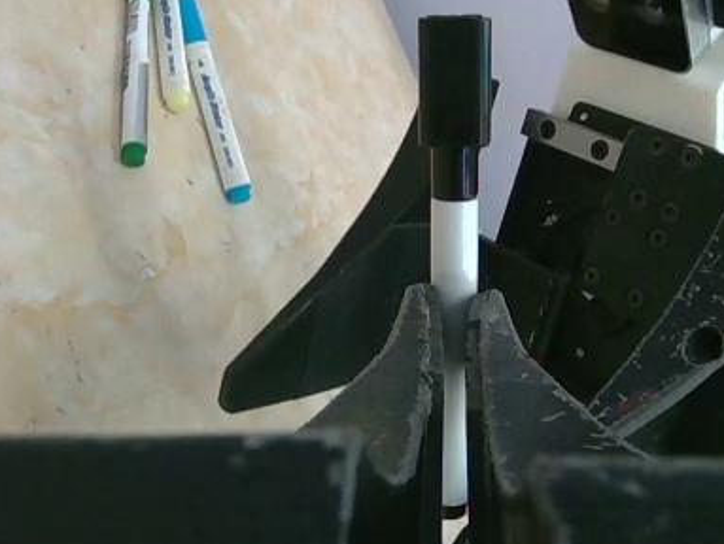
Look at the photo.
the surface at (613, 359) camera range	20.2 centimeters
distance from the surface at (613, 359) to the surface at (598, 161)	5.8 centimeters
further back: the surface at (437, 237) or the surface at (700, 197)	the surface at (700, 197)
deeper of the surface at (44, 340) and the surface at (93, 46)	the surface at (93, 46)
